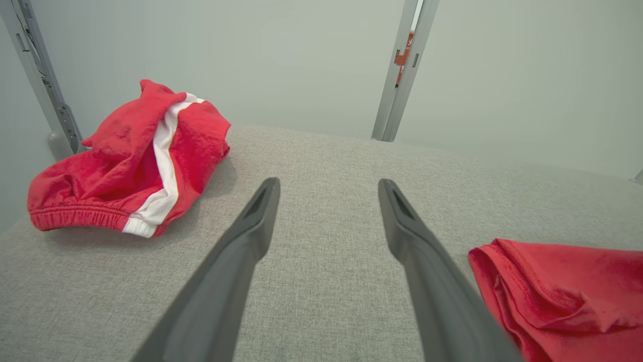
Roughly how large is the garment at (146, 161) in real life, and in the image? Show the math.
Actual size ≈ 16.0 cm
Endpoints: (76, 225), (210, 103)
Apparent size = sqrt((210 - 76)^2 + (225 - 103)^2) = 181 px
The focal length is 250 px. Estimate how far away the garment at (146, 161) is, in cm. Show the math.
Distance from the camera = focal length * actual size / apparent size = 250 * 16.0 / 181 = 22.1 cm
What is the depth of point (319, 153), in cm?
37.7
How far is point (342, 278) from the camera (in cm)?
20.6
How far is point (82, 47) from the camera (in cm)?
63.0
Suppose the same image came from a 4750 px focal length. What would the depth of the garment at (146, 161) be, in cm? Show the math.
Distance from the camera = focal length * actual size / apparent size = 4750 * 16.0 / 181 = 419.9 cm
